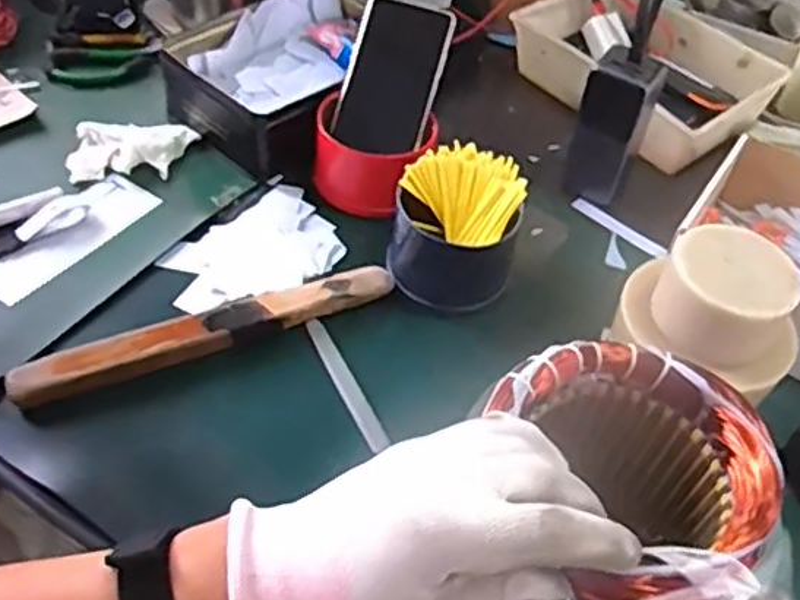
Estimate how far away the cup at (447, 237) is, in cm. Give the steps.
Edge pixels: (456, 141), (456, 313)
Real size ≈ 13.5 cm
Apparent size = 313 - 141 = 172 px
Focal length ≈ 830 px
Depth = focal length · real size / apparent size = 830 · 13.5 / 172 = 65.1 cm
